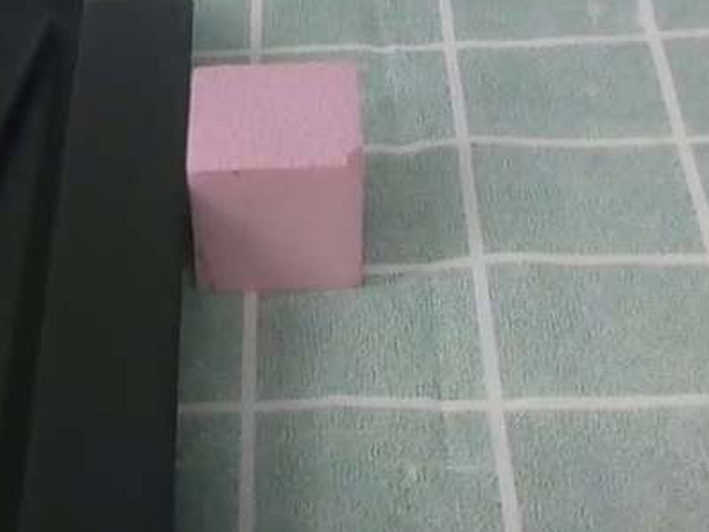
1. Checking: how far is the surface at (708, 459) from my camera right now?
A: 30.1 centimetres B: 21.2 centimetres C: 15.0 centimetres
A
2. If I'm looking through this camera, how far away is the surface at (589, 317)?
A: 61.7 centimetres B: 32.9 centimetres C: 115.8 centimetres
B
3. Tell me: the surface at (394, 471) or the surface at (636, 153), which is nearer the camera?
A: the surface at (636, 153) B: the surface at (394, 471)
B
4. What distance is the surface at (391, 437) from the camera at?
A: 30.6 centimetres B: 60.5 centimetres C: 120.0 centimetres D: 237.7 centimetres
A
